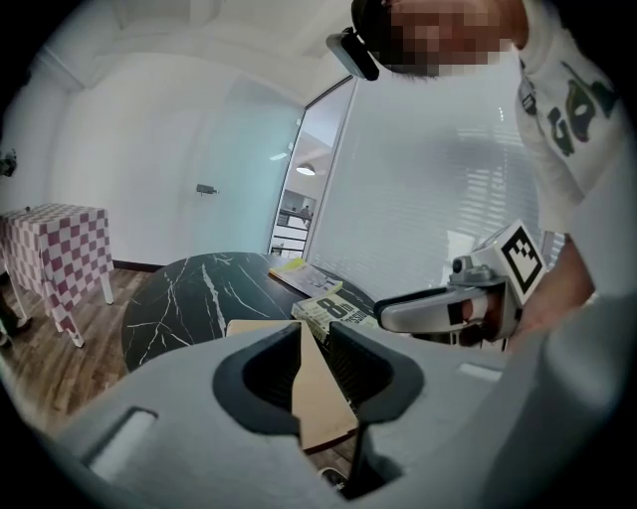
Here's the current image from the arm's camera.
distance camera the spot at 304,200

Roughly 2503 mm.

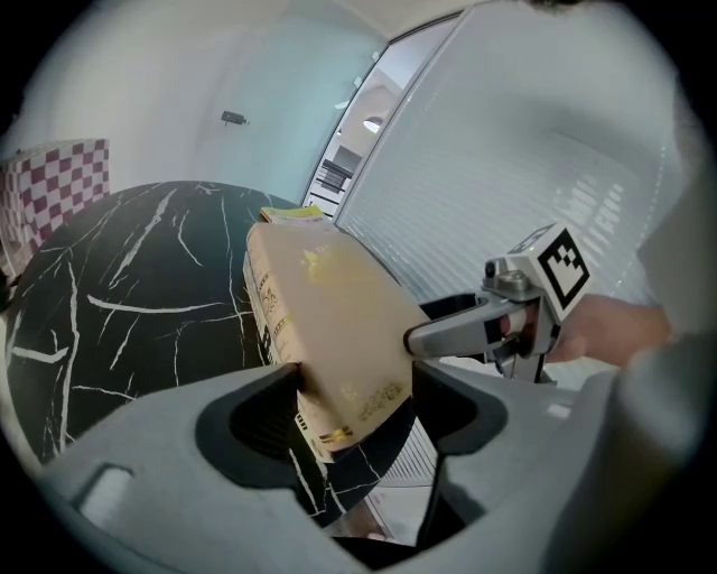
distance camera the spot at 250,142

Roughly 981 mm.

